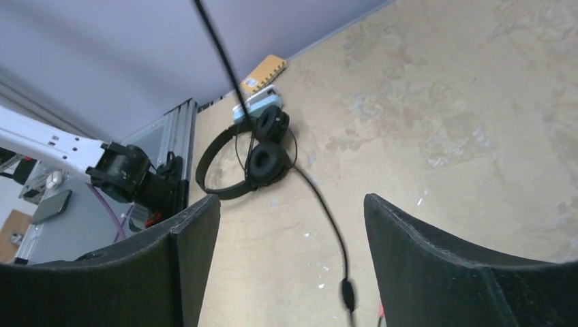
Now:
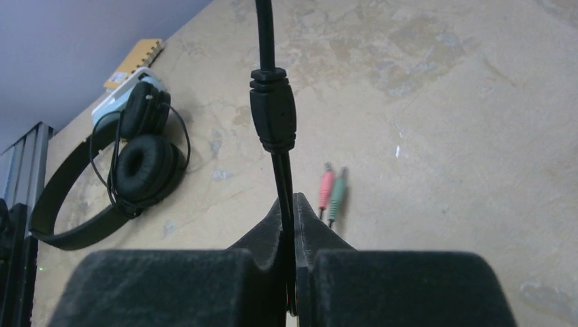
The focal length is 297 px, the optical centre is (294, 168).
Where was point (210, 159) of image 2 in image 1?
[306, 167]
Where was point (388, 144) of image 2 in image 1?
[415, 195]
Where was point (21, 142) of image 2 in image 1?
[177, 109]
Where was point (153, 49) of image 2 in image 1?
[279, 67]
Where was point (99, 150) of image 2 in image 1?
[233, 136]
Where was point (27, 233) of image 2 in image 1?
[183, 177]
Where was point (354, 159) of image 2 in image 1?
[393, 198]
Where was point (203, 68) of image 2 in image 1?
[312, 96]
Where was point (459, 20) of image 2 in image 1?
[492, 124]
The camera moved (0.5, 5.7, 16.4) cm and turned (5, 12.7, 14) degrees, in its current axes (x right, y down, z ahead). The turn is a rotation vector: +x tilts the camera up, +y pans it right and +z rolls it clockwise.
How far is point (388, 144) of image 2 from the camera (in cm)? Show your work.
Match in image 1: (415, 195)
Lens distortion: small
With the camera's turn undone = (415, 195) rotated by (-5, -12.7, -14) degrees = (350, 198)
Parallax in y = 198 - 144 = 54 px
Pixels from centre = 198 - 168 = 30 px
Depth = (focal length × move down - pixels from centre × move ahead) / parallax = (297 × 5.7 - 30 × 16.4) / 54 = (1692.9 - 492) / 54 = 1200.9 / 54 = 22.2 cm
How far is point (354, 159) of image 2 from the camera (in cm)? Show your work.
Match in image 1: (393, 198)
Lens distortion: small
With the camera's turn undone = (393, 198) rotated by (-5, -12.7, -14) degrees = (332, 206)
Parallax in y = 206 - 159 = 47 px
Pixels from centre = 206 - 168 = 38 px
Depth = (focal length × move down - pixels from centre × move ahead) / parallax = (297 × 5.7 - 38 × 16.4) / 47 = (1692.9 - 623.2) / 47 = 1069.7 / 47 = 22.8 cm
